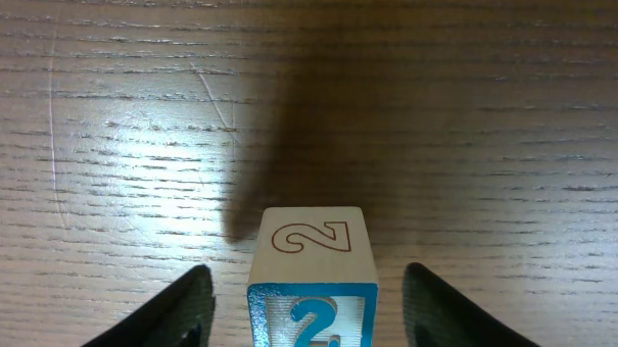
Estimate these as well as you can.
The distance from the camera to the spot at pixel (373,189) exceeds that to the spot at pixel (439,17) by 0.021 metres.
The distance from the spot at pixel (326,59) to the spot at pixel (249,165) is 0.035 metres.
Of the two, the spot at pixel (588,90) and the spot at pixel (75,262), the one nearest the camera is the spot at pixel (588,90).
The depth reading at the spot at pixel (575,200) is 0.098 metres.
